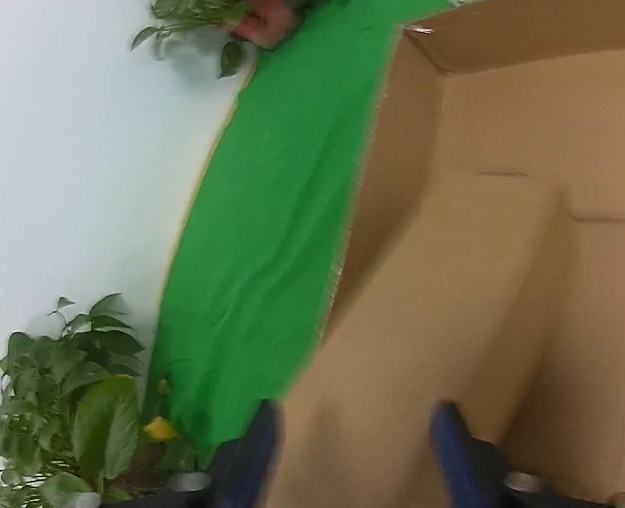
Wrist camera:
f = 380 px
I'm wondering how far the spot at (x=537, y=326) is from the spot at (x=285, y=210). (in cm) Digits only.
33.2
From the camera, how far is the spot at (x=479, y=183) in cm? Digits only.
19.4
Would the spot at (x=227, y=197) be more than 73 centimeters from the camera in this shot? (yes/no)
No
Of the spot at (x=107, y=164) and the spot at (x=537, y=326), which has the smaller depth?
spot at (x=537, y=326)
Compute the norm of the vector from the spot at (x=479, y=183) to the spot at (x=107, y=164). (in cm) Digits only.
68.0
